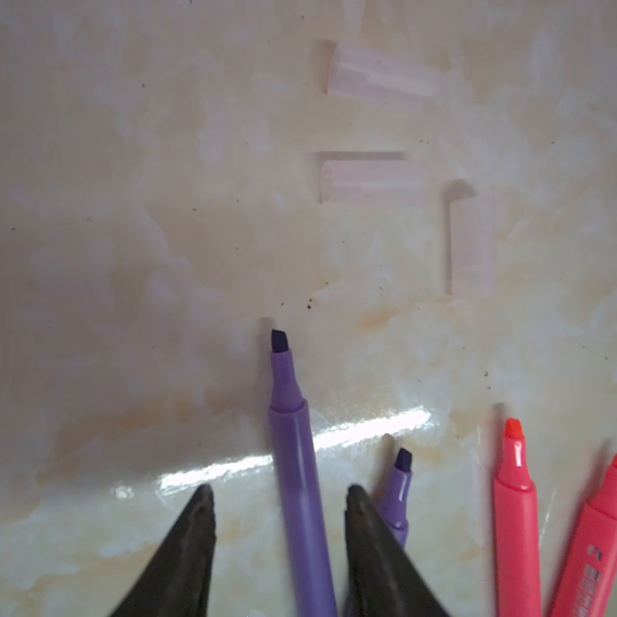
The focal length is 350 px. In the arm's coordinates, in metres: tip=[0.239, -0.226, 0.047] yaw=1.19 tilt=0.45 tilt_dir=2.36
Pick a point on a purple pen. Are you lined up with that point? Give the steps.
Purple pen: pixel (288, 414)
Spot straight below the gripper: (261, 440)
Offset right in the image ≈ 0.009 m
Offset up in the image ≈ 0.013 m
Image right, in the arm's axes = (cos(yaw), sin(yaw)) = (cos(1.19), sin(1.19)) = (0.372, 0.928)
Image up, in the arm's axes = (-sin(yaw), cos(yaw)) = (-0.928, 0.372)
Move = offset right × image right + offset up × image up = 0.009 × (0.372, 0.928) + 0.013 × (-0.928, 0.372) = (-0.009, 0.013) m
New position = tip + move = (0.239, -0.226) + (-0.009, 0.013) = (0.230, -0.213) m
Distance to move = √((-0.009)² + 0.013²) = 0.016 m
Lined up (within 0.02 m)? 0.016 < 0.02, so yes
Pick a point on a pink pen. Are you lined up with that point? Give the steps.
Pink pen: pixel (514, 491)
Spot straight below the gripper: (261, 440)
Offset right in the image ≈ 0.103 m
Offset up in the image ≈ -0.023 m
Image right, in the arm's axes = (cos(yaw), sin(yaw)) = (cos(1.19), sin(1.19)) = (0.372, 0.928)
Image up, in the arm's axes = (-sin(yaw), cos(yaw)) = (-0.928, 0.372)
Move = offset right × image right + offset up × image up = 0.103 × (0.372, 0.928) + (-0.023) × (-0.928, 0.372) = (0.060, 0.087) m
New position = tip + move = (0.239, -0.226) + (0.060, 0.087) = (0.299, -0.139) m
Distance to move = √(0.060² + 0.087²) = 0.106 m
Lined up (within 0.02 m)? 0.106 ≥ 0.02, so no
